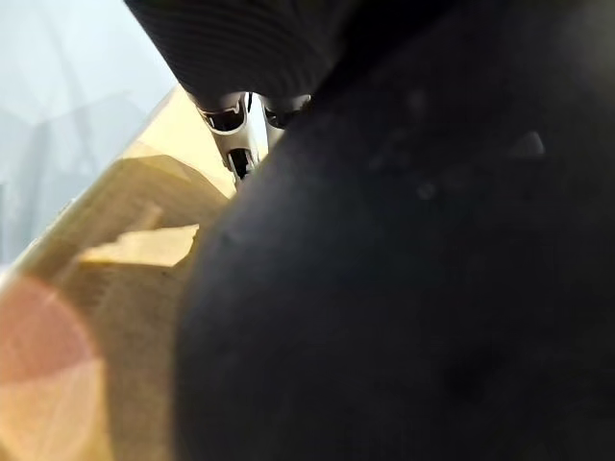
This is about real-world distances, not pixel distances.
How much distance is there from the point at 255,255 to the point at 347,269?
1.28 inches

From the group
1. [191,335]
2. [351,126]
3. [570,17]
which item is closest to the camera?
[570,17]

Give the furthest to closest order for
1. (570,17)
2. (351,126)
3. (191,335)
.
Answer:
1. (191,335)
2. (351,126)
3. (570,17)

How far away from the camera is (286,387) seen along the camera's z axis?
0.074 metres

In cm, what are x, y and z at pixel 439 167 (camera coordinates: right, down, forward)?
(2.6, -1.7, 6.3)

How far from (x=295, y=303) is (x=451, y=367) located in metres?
0.039

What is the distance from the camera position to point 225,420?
8.1cm

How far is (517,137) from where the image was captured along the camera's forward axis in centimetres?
5.6

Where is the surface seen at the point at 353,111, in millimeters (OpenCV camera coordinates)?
(9, -33, 72)

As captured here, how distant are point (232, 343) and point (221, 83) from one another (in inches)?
2.90

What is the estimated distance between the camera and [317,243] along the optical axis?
83 millimetres

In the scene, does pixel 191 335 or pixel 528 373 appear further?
pixel 191 335

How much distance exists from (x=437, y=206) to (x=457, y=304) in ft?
0.069

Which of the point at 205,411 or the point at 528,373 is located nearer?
the point at 528,373

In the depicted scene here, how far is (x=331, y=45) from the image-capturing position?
0.215 ft

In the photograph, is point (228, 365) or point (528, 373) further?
point (228, 365)

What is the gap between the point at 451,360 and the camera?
0.217 feet

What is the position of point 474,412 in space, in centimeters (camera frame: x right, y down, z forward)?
(3.3, 3.5, 6.3)

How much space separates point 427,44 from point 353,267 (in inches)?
2.00

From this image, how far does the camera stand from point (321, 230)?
0.083 meters

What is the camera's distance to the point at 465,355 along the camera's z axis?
0.065m

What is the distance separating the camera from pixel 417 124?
0.064 m

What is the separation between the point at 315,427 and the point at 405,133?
0.228 feet
